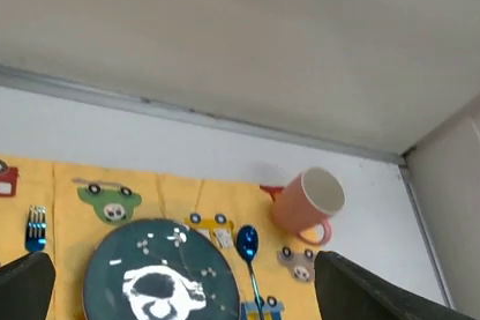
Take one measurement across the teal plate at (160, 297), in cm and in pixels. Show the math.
Real size ≈ 20.7 cm
Edges: (83, 300), (238, 300)
Apparent size = 238 - 83 = 155 px
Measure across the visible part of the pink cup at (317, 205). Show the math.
Real size ≈ 11.3 cm
Edges: (275, 223), (343, 195)
Apparent size = √((343 - 275)² + (223 - 195)²) = 74 px
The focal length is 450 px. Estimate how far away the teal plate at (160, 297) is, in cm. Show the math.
Depth = focal length × real size / apparent size = 450 × 20.7 / 155 = 60.1 cm
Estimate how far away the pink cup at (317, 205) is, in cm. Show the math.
Depth = focal length × real size / apparent size = 450 × 11.3 / 74 = 68.7 cm
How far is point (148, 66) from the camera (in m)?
0.690
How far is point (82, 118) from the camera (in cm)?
67.1
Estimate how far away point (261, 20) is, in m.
0.639
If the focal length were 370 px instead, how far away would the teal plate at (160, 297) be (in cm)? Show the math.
Depth = focal length × real size / apparent size = 370 × 20.7 / 155 = 49.4 cm
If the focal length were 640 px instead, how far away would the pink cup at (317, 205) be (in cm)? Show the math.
Depth = focal length × real size / apparent size = 640 × 11.3 / 74 = 97.7 cm
